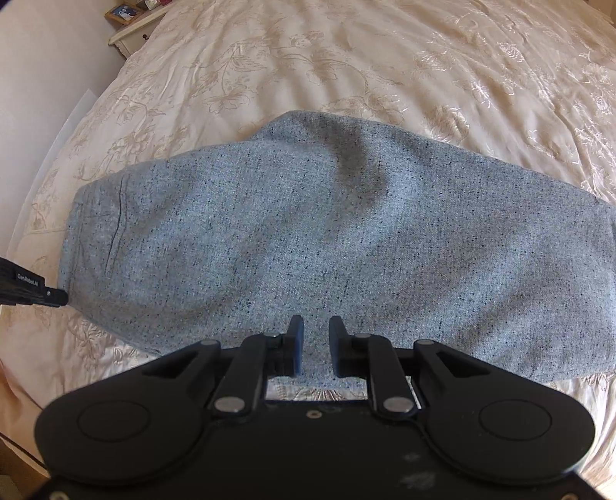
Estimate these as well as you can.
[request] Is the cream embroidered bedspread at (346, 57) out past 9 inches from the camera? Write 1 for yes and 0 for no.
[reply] 1
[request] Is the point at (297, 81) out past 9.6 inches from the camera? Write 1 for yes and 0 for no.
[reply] 1
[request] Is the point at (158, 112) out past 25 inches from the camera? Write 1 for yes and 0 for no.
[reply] 0
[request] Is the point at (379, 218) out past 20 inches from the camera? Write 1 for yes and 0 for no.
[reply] 0
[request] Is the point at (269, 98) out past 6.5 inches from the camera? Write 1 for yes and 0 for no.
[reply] 1
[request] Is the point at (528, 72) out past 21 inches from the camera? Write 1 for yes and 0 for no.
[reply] 0
